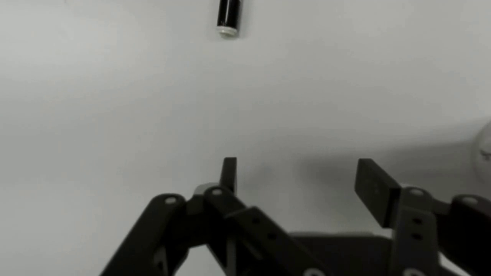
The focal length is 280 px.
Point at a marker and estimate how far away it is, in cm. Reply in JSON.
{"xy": [231, 20], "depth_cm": 21.1}
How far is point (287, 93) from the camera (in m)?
0.230
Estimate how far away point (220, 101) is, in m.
0.237
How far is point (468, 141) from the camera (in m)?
0.221
